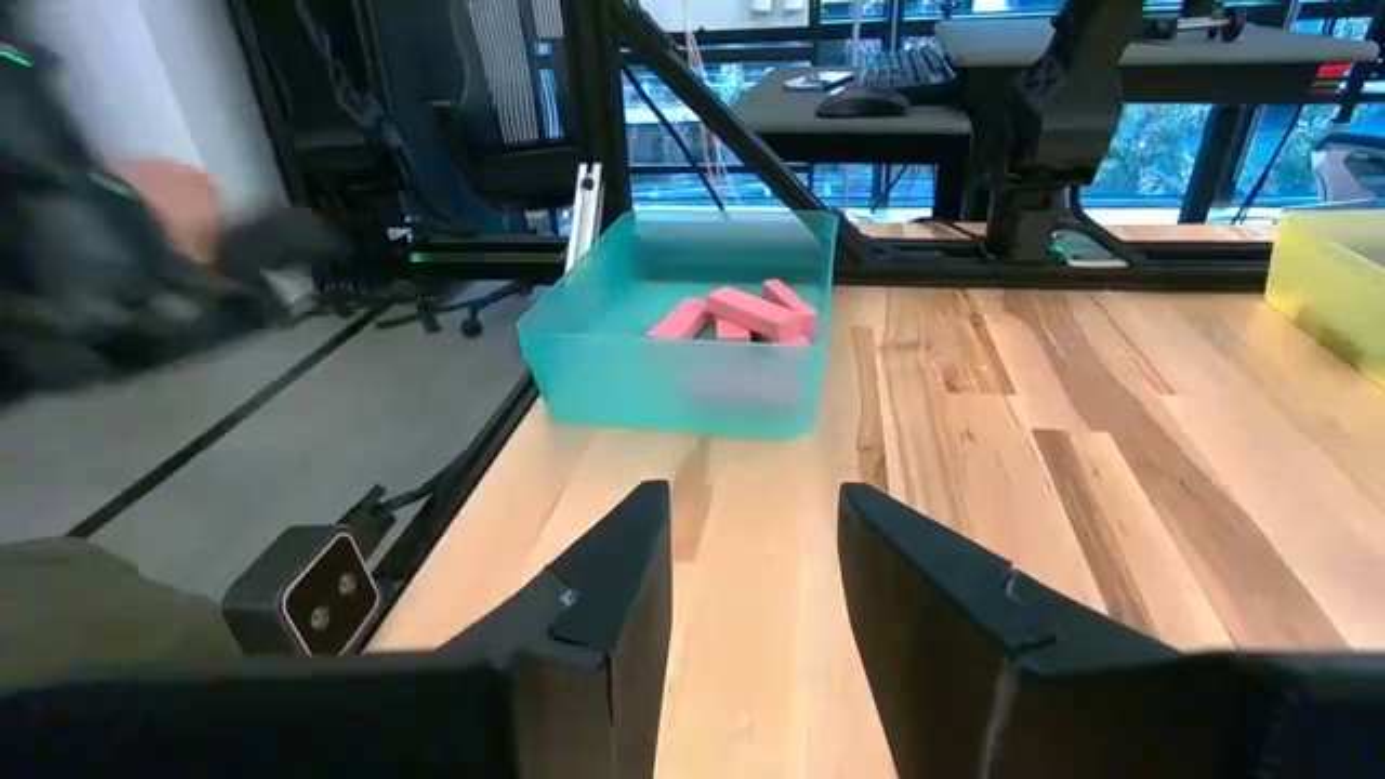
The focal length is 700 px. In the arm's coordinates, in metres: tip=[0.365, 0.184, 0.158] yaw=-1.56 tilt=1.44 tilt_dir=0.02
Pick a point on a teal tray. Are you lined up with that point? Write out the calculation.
Teal tray: pixel (622, 379)
Spot straight below the gripper: below the picture
Offset right in the picture: about -0.069 m
Offset up in the picture: about 0.282 m
Picture right, in the arm's axes = (cos(yaw), sin(yaw)) = (cos(-1.56), sin(-1.56)) = (0.011, -1.000)
Picture up, in the arm's axes = (-sin(yaw), cos(yaw)) = (1.000, 0.011)
Move = offset right * picture right + offset up * picture up = -0.069 * (0.011, -1.000) + 0.282 * (1.000, 0.011) = (0.281, 0.072) m
Target = tip + move = (0.365, 0.184) + (0.281, 0.072) = (0.646, 0.256) m
Length of the move = sqrt(0.281^2 + 0.072^2) = 0.290 m
Lined up (within 0.02 m)? 0.290 >= 0.02, so no
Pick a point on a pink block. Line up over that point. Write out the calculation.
Pink block: pixel (732, 304)
Spot straight below the gripper: below the picture
Offset right in the picture: about -0.001 m
Offset up in the picture: about 0.407 m
Picture right, in the arm's axes = (cos(yaw), sin(yaw)) = (cos(-1.56), sin(-1.56)) = (0.011, -1.000)
Picture up, in the arm's axes = (-sin(yaw), cos(yaw)) = (1.000, 0.011)
Move = offset right * picture right + offset up * picture up = -0.001 * (0.011, -1.000) + 0.407 * (1.000, 0.011) = (0.407, 0.005) m
Target = tip + move = (0.365, 0.184) + (0.407, 0.005) = (0.772, 0.189) m
Length of the move = sqrt(0.407^2 + 0.005^2) = 0.407 m
Lined up already (within 0.02 m)? 0.407 >= 0.02, so no
